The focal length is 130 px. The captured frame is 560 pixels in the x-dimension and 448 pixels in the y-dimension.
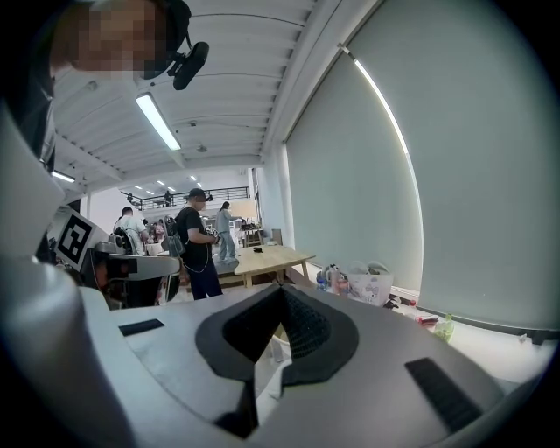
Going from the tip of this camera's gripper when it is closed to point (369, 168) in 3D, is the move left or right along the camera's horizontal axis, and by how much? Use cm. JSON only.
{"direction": "right", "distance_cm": 64.1}

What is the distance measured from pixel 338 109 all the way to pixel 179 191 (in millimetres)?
5800

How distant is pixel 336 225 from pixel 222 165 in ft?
9.620

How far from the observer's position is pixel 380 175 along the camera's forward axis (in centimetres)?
74.8

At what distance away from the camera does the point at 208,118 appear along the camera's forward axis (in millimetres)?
1659

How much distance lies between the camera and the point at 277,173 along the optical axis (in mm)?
2215

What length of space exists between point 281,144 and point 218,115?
118.1 cm

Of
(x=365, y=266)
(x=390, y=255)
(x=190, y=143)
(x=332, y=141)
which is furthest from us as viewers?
(x=190, y=143)

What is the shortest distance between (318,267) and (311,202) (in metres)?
0.844

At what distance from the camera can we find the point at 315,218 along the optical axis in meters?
1.589

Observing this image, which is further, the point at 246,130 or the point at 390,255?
the point at 246,130

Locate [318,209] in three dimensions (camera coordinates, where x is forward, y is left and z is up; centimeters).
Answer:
(150.7, -43.6, 11.1)

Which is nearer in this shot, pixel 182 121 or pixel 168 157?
pixel 182 121

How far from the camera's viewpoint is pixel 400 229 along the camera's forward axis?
2.166 ft

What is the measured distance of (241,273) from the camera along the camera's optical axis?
104.8 cm

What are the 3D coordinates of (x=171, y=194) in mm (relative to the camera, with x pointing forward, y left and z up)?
(4391, 4418, 980)

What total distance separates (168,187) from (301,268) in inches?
228.87

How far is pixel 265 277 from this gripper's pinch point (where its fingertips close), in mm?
1629

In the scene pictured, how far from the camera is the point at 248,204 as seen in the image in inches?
183.62

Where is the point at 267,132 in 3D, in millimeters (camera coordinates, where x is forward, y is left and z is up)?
(2216, 268, 1623)

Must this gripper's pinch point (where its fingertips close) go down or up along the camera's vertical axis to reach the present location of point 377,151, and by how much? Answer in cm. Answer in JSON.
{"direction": "up", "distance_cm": 51.0}

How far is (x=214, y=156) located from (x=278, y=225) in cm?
230.5

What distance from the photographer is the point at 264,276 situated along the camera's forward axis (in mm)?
1571

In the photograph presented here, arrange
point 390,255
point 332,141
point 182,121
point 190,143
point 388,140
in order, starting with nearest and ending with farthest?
point 388,140
point 390,255
point 332,141
point 182,121
point 190,143

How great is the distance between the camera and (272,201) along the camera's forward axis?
275.3 cm

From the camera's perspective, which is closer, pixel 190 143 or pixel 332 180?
pixel 332 180

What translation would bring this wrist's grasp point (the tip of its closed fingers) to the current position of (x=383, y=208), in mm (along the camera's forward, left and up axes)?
(655, -695, 122)
